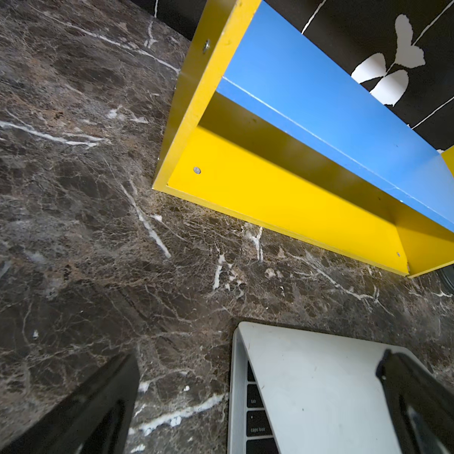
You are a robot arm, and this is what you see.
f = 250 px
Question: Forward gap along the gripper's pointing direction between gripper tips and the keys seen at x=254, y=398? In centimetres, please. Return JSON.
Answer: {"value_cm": 7.2}

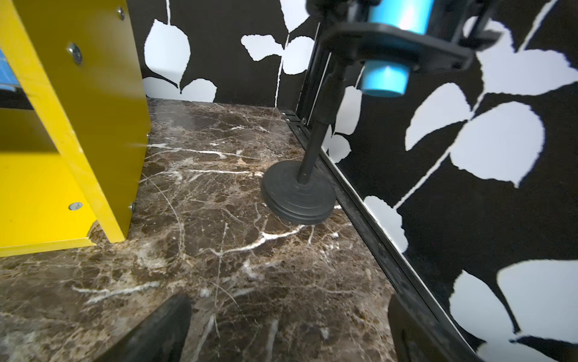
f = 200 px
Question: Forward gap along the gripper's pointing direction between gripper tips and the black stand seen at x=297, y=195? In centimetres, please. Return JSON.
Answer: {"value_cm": 16.8}

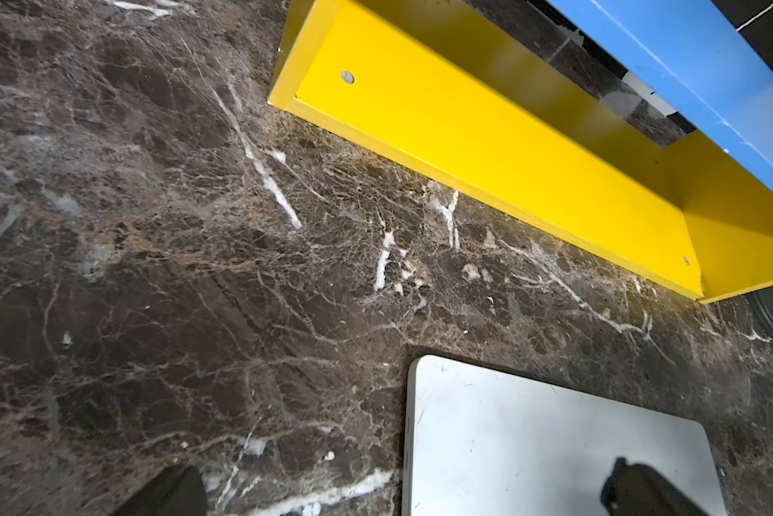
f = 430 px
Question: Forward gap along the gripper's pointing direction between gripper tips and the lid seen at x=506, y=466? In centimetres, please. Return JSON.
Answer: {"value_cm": 9.4}

